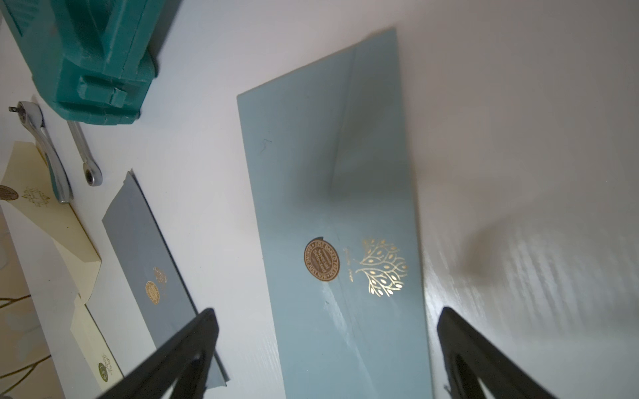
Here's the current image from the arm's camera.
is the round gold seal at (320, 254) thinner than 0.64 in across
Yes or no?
no
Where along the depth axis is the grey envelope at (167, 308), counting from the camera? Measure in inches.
9.6
